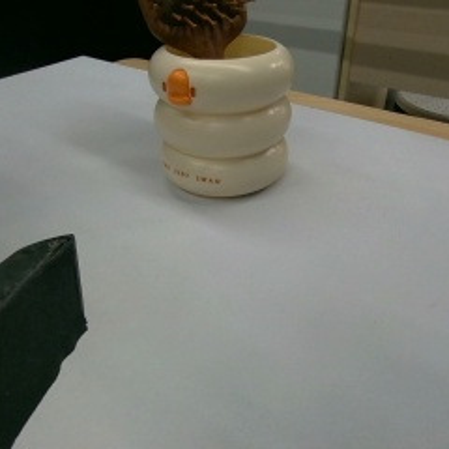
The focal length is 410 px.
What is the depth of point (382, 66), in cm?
138.7
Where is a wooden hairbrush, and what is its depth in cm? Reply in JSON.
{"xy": [195, 25], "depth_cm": 27.5}
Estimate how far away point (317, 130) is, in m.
0.408
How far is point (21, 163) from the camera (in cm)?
35.7
